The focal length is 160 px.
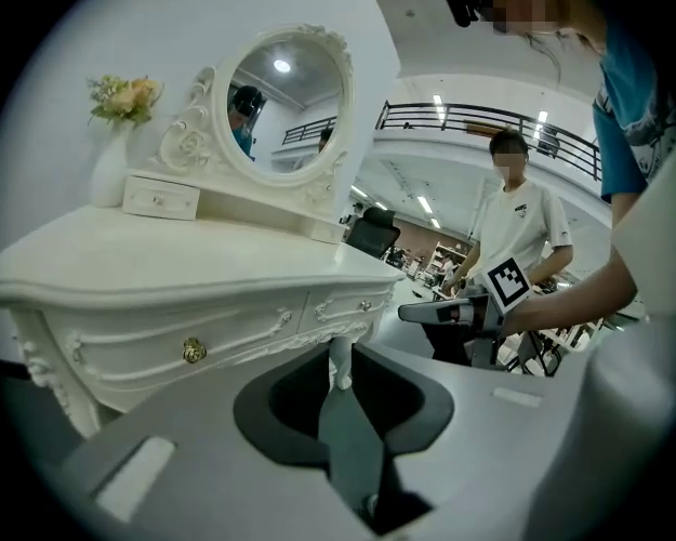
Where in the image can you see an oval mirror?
(279,103)

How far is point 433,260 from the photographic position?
4.707 m

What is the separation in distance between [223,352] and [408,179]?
469.6cm

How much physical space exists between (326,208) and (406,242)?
4.954m

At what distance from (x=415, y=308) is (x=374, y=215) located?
1424mm

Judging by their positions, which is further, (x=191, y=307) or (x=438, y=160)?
(x=438, y=160)

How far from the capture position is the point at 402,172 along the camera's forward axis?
11.281ft

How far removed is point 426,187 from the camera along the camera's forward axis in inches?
140.15

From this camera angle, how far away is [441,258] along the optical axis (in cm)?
453.9

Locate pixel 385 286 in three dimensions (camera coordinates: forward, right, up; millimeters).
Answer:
(520, 155, -52)

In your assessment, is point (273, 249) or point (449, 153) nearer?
point (273, 249)

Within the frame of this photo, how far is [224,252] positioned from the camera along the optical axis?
0.770 ft

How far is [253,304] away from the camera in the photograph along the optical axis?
218 millimetres

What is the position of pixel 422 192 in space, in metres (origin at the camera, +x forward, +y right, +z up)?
(3.788, 2.227, 2.079)

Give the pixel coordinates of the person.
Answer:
[522, 226]

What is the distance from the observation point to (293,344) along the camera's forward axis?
1.117 ft

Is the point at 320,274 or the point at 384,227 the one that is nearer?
the point at 320,274

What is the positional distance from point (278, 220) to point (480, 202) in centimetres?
409.4

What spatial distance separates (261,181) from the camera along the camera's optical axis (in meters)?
0.468
